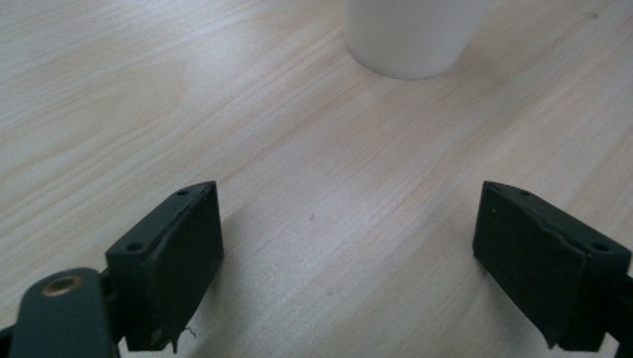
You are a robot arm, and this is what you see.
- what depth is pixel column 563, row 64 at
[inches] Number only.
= 5.8
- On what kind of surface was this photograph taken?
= A light wood-grain surface.
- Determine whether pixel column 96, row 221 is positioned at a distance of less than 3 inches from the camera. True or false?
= false
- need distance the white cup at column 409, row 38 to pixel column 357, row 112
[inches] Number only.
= 1.4
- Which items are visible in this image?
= The lower part of a white, cup-like object and two dark gripper jaws are visible.
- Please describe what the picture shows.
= The picture shows a close view of a pale wood-grain surface, with the base of a white, tapered object at the top and a dark gripper jaw on either side.
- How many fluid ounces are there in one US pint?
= One US pint contains 16 US fluid ounces.
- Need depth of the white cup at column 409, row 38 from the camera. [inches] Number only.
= 4.9
